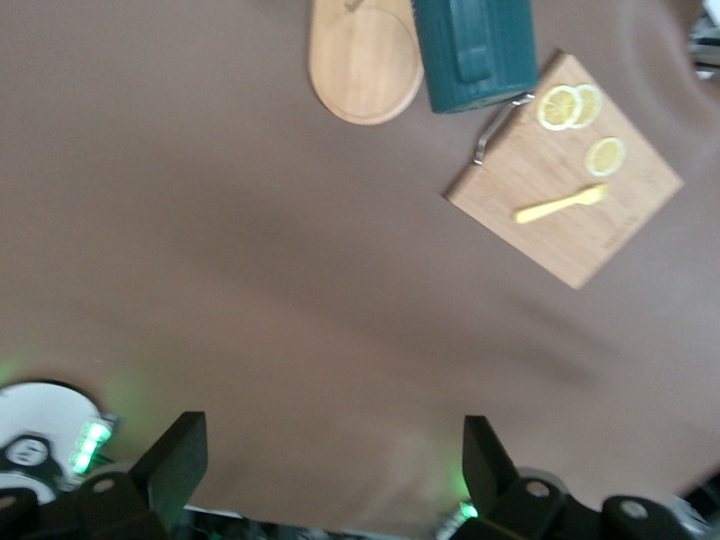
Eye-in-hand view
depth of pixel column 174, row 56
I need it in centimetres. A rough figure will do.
47 centimetres.
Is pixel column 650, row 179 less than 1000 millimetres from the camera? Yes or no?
Yes.
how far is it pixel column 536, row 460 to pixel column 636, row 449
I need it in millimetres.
315 millimetres.
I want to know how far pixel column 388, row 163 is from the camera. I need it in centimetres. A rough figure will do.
59 centimetres.
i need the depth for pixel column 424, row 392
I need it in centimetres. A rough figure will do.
86 centimetres.
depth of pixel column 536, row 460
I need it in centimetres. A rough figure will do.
109 centimetres.
